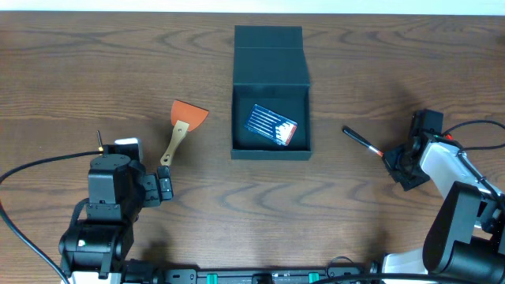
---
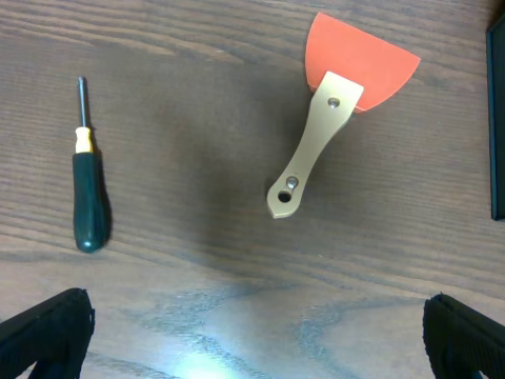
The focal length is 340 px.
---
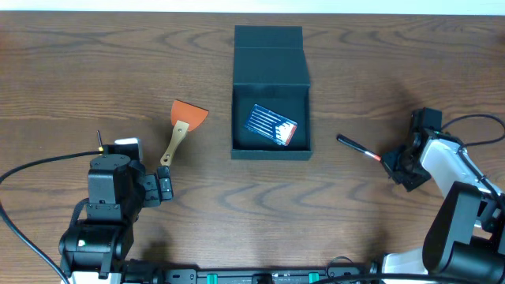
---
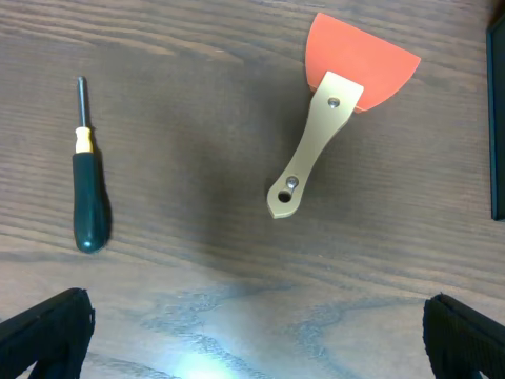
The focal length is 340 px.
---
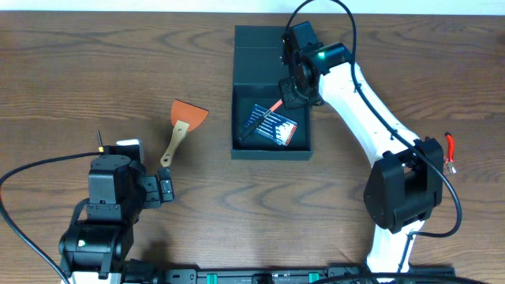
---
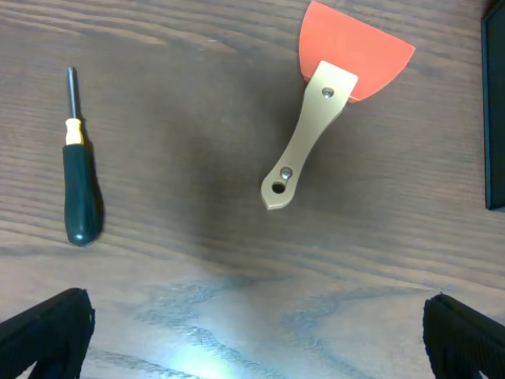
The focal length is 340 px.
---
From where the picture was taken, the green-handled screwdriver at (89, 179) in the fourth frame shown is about 26cm away.
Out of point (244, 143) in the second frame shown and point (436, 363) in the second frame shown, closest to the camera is point (436, 363) in the second frame shown.
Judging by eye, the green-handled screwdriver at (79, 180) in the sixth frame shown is 25cm from the camera.
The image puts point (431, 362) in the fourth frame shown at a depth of 9cm.
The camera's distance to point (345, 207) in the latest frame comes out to 27cm.
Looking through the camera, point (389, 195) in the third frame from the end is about 27cm away.
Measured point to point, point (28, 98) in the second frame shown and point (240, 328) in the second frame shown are 26cm apart.
